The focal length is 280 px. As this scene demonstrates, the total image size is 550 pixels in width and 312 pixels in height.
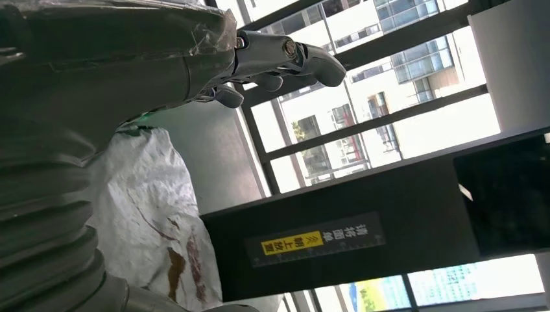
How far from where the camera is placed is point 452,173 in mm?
310
